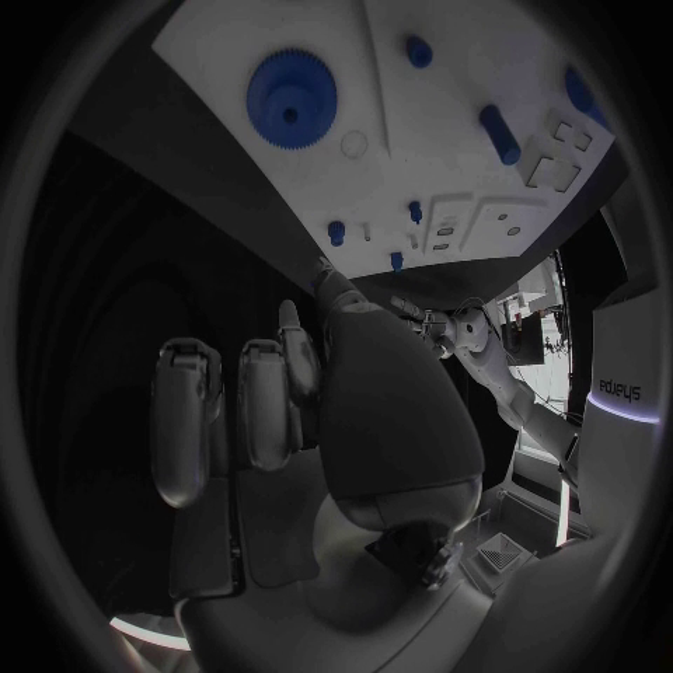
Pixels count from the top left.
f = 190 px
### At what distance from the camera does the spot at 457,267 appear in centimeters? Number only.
33.3

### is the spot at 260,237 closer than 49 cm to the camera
Yes.

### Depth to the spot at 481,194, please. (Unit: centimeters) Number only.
15.4

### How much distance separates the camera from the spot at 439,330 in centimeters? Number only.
46.3

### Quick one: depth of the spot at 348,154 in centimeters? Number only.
13.6

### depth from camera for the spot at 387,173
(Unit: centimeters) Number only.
15.2

